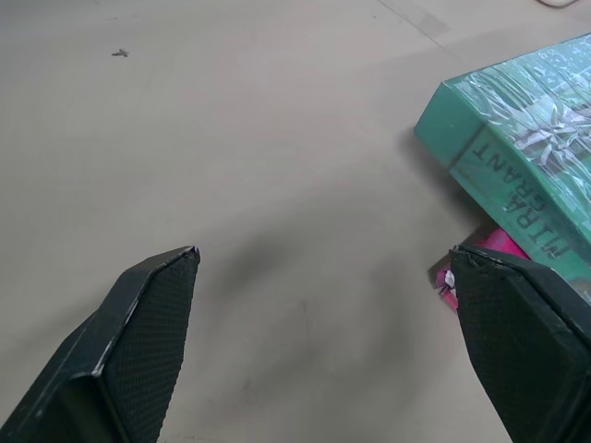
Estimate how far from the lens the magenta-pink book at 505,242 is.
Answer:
roughly 6 inches
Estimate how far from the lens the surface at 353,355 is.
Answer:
roughly 5 inches
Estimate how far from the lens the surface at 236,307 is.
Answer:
roughly 5 inches
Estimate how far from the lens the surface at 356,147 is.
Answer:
roughly 7 inches
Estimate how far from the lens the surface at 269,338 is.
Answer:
roughly 5 inches
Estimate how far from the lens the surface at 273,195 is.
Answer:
roughly 6 inches
